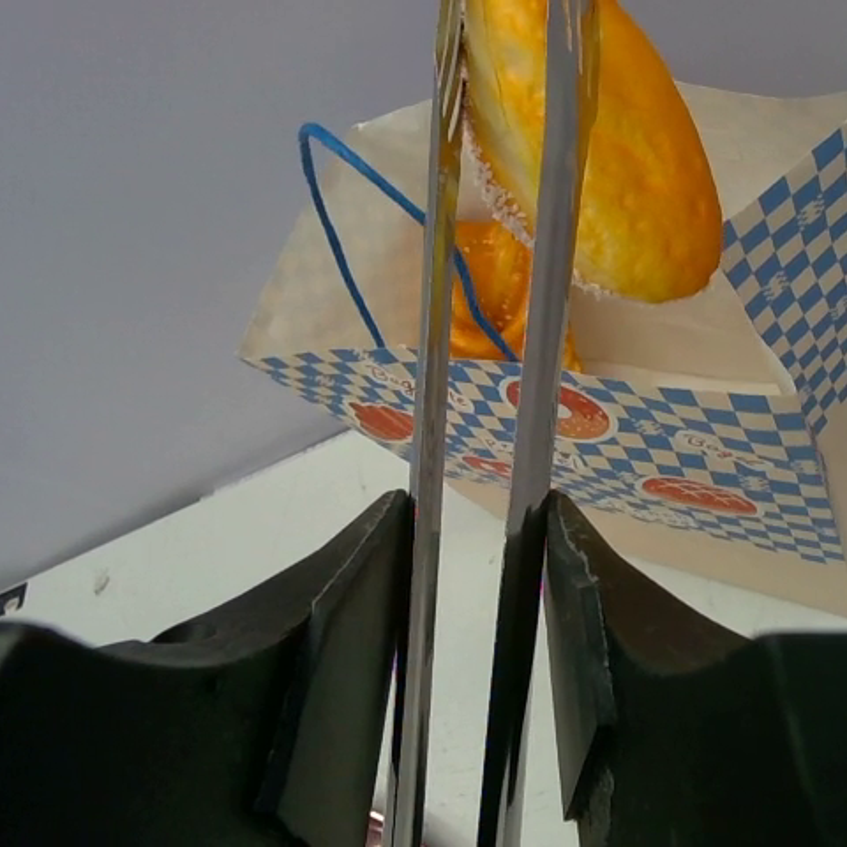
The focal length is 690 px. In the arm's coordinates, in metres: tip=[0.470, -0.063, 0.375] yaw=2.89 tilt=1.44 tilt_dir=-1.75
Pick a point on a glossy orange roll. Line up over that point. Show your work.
Glossy orange roll: at (498, 260)
Going straight down, the gripper lands at: (775, 722)
Offset right in the picture ≈ -0.092 m
Offset up in the picture ≈ 0.260 m
Picture right, in the arm's axes = (cos(yaw), sin(yaw)) = (cos(2.89), sin(2.89)) = (-0.969, 0.249)
Picture up, in the arm's axes = (-sin(yaw), cos(yaw)) = (-0.249, -0.969)
Move = offset right × picture right + offset up × picture up = -0.092 × (-0.969, 0.249) + 0.260 × (-0.249, -0.969) = (0.024, -0.275) m
Goal = tip + move = (0.470, -0.063) + (0.024, -0.275) = (0.494, -0.338) m
Distance to move = √(0.024² + (-0.275)²) = 0.276 m
Lined up before the move (within 0.02 m)? 0.276 ≥ 0.02, so no
